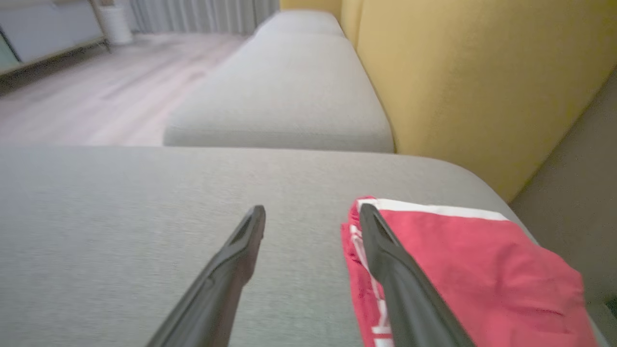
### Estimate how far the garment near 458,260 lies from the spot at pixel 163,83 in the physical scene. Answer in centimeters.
approx. 203.5cm

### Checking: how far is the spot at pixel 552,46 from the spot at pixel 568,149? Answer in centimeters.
approx. 22.2cm

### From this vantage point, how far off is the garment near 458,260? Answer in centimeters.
approx. 18.2cm

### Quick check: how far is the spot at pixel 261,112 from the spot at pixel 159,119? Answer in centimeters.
approx. 100.1cm

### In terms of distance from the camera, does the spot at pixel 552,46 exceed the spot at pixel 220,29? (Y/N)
N

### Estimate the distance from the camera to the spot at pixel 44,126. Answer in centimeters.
approx. 119.6cm

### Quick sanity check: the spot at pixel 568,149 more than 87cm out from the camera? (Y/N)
N

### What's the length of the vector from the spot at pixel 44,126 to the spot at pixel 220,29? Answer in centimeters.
approx. 259.3cm

